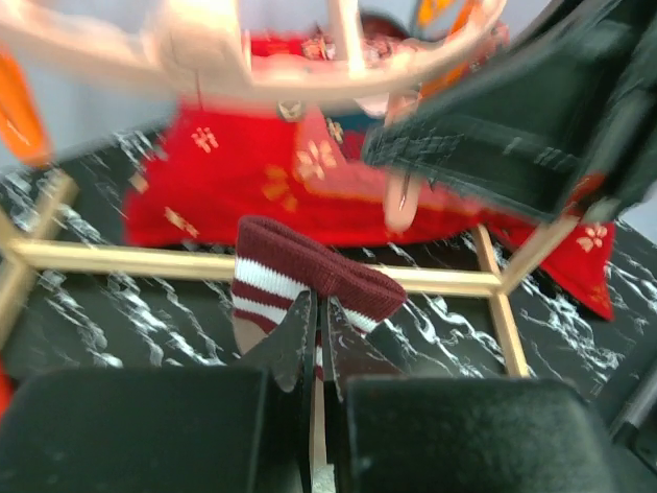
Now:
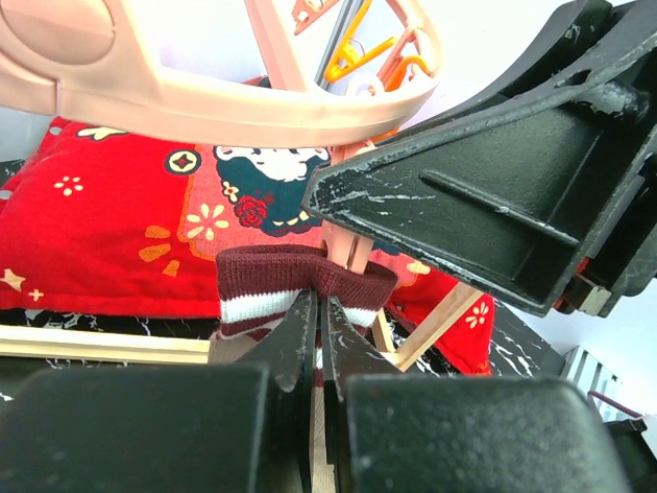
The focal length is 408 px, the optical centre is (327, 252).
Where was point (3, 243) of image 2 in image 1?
[165, 190]
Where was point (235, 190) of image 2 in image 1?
[339, 129]
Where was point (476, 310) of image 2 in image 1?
[590, 232]
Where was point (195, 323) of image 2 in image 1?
hidden
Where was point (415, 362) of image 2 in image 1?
[521, 285]
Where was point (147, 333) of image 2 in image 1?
hidden
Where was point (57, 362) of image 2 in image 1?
[211, 282]
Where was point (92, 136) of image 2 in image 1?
hidden
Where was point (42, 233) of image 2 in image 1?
[190, 180]
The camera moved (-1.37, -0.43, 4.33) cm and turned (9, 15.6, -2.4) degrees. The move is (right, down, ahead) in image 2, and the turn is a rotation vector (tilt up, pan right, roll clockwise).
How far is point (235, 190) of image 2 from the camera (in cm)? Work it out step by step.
Match in image 1: (339, 129)
Lens distortion: small
Corrected for the turn = (339, 129) rotated by (-9, -15.6, 2.4) degrees = (231, 192)
Disparity in x = 231 − 235 = -4 px, too small to triangulate
Estimated depth ≈ 43.9 cm
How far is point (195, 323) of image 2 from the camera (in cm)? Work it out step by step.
Match in image 1: hidden, so can't triangulate
Estimated depth ≈ 47.3 cm
